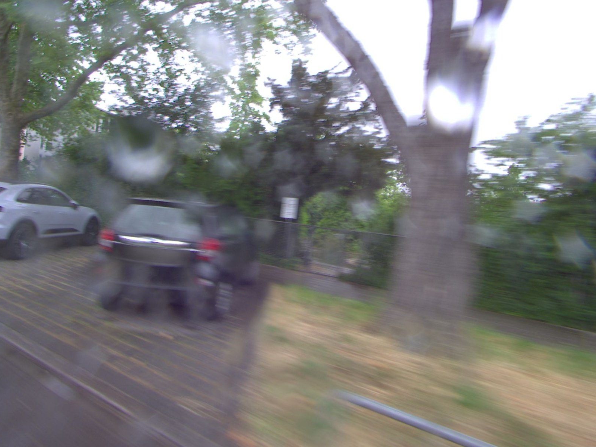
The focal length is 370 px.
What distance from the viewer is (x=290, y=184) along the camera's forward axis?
1139cm

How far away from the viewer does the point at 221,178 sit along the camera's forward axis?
13106 millimetres

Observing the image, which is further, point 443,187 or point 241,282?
point 241,282

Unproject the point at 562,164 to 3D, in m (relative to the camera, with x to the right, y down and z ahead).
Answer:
(5.15, -1.11, 7.06)

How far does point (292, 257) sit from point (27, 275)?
5936 millimetres

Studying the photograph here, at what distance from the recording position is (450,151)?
13.2 feet

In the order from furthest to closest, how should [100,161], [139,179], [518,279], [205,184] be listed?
[100,161] > [139,179] > [205,184] > [518,279]

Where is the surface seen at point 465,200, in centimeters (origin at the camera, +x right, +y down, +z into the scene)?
(183, -24, 398)

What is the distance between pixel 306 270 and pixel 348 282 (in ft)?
4.20

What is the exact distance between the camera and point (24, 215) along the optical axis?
316 inches

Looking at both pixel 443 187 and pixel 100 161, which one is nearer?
pixel 443 187

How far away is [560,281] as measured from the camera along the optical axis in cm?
696

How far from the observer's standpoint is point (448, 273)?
154 inches

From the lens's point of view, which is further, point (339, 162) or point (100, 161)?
point (100, 161)

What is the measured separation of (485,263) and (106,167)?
1472 centimetres

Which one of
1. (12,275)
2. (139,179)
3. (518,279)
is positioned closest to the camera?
(12,275)

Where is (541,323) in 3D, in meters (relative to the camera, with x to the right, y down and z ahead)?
(4.65, 1.83, 6.84)

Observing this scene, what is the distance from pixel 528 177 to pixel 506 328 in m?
6.06

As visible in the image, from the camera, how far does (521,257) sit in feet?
23.2

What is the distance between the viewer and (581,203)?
6935 millimetres

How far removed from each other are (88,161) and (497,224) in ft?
52.5

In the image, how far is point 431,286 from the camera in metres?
3.92

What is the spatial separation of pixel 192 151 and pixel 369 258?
8195 mm
